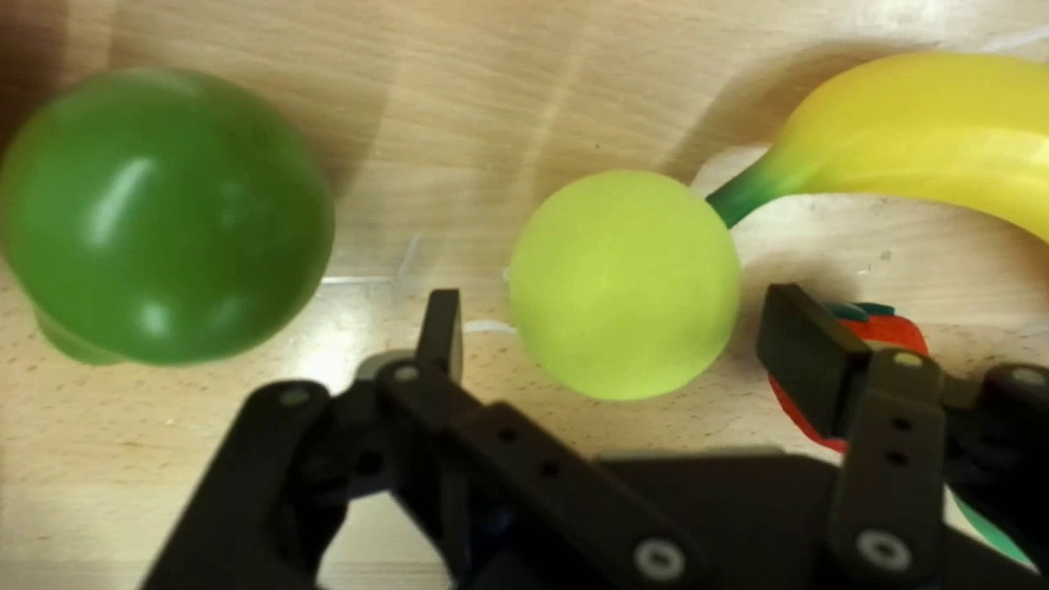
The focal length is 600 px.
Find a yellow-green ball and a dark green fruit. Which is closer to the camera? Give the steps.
Yellow-green ball: at (627, 282), depth ≈ 13.5 cm
Dark green fruit: at (165, 216), depth ≈ 11.4 cm
Depths: 11.4 < 13.5
Answer: dark green fruit
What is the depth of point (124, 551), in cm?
23.5
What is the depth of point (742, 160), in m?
0.175
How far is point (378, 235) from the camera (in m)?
0.178
